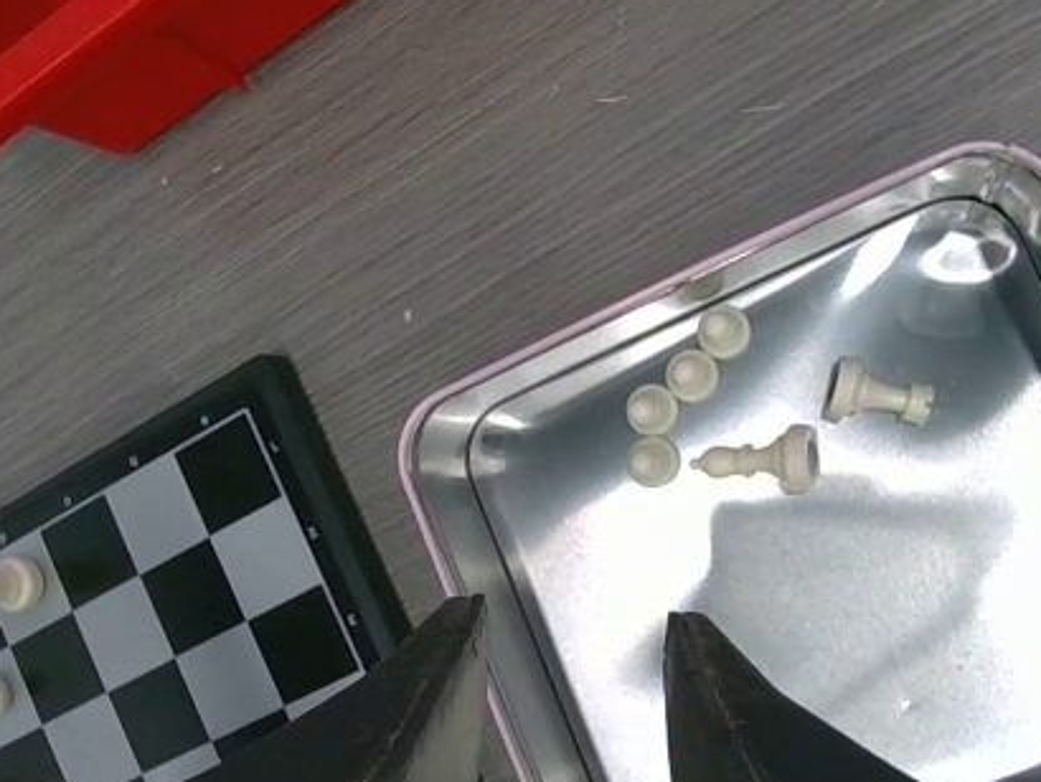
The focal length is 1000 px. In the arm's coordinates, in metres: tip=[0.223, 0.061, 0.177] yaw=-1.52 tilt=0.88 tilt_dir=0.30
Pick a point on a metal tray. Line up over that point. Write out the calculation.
Metal tray: pixel (1001, 597)
Spot straight below the gripper: (734, 560)
Error right in the picture ≈ 0.077 m
Error up in the picture ≈ -0.009 m
Picture right, in the arm's axes = (cos(yaw), sin(yaw)) = (cos(-1.52), sin(-1.52)) = (0.051, -0.999)
Picture up, in the arm's axes = (-sin(yaw), cos(yaw)) = (0.999, 0.051)
Move = error right × picture right + error up × picture up = 0.077 × (0.051, -0.999) + (-0.009) × (0.999, 0.051) = (-0.005, -0.077) m
New position = tip + move = (0.223, 0.061) + (-0.005, -0.077) = (0.218, -0.016) m
Distance to move = √((-0.005)² + (-0.077)²) = 0.077 m
Already lined up (within 0.02 m)? 0.077 ≥ 0.02, so no
